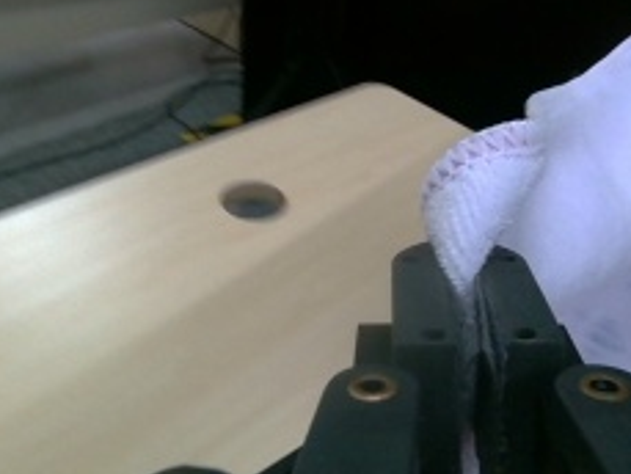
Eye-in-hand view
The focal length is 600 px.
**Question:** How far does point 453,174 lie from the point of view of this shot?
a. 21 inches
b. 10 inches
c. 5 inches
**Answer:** c.

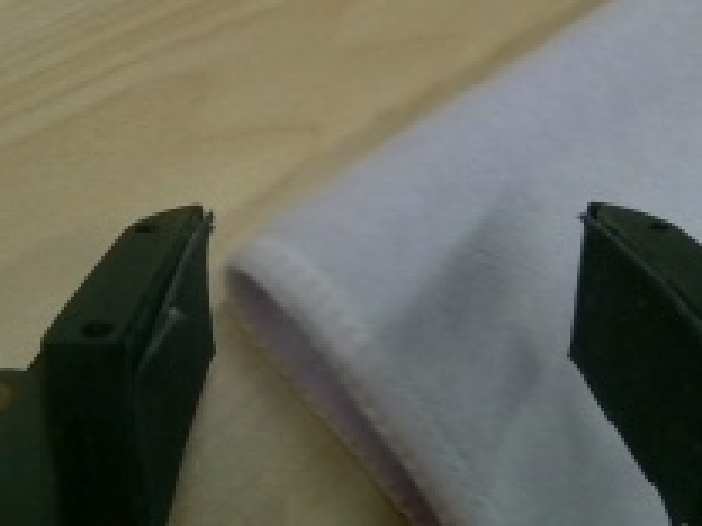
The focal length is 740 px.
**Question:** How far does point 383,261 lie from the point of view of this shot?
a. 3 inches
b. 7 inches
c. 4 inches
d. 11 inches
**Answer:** c.

